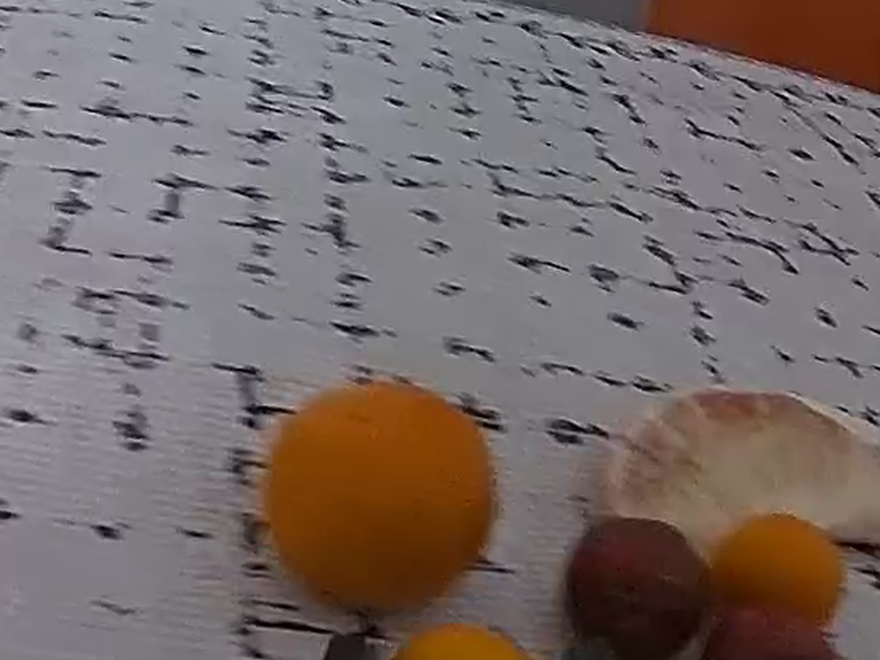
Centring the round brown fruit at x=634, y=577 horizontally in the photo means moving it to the left.
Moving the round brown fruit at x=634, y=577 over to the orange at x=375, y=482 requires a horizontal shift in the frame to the left.
